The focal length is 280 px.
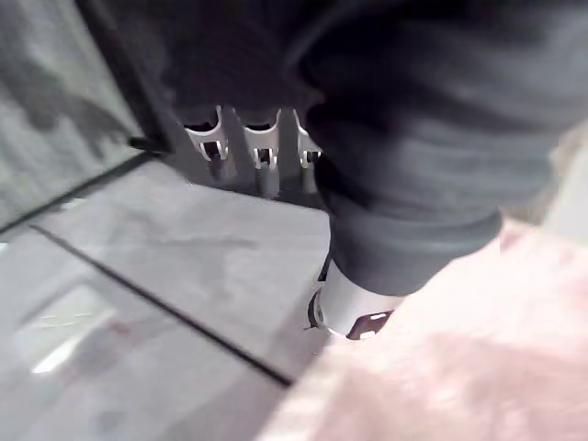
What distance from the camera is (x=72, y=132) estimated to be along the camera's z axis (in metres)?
0.535

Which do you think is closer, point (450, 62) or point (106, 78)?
point (450, 62)

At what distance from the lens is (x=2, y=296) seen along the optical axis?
31.9cm

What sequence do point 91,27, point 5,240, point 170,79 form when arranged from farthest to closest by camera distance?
point 91,27 → point 5,240 → point 170,79

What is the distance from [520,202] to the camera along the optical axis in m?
0.065

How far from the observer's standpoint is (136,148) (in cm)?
60.5

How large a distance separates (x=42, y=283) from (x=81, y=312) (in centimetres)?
9.6

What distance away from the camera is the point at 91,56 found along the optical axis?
1.730 feet

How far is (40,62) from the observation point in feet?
1.553

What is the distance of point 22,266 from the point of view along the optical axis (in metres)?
0.355

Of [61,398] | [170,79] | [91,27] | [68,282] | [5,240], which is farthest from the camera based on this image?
[91,27]

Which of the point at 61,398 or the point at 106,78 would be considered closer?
the point at 61,398

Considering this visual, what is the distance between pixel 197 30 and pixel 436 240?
81 millimetres

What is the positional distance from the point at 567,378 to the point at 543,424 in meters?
0.030

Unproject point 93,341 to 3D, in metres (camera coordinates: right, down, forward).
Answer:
(-0.186, 0.100, 0.249)

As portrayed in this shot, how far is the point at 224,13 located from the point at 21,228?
22.46 inches

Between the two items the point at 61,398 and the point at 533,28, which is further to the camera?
the point at 61,398

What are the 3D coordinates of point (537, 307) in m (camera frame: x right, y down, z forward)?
(0.141, 0.046, 0.164)

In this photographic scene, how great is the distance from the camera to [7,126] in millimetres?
461

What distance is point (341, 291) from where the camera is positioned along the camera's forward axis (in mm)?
100

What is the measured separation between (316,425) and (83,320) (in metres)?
0.260

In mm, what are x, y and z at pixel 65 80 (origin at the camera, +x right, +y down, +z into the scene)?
(-434, -276, 507)

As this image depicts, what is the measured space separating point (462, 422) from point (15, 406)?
314mm
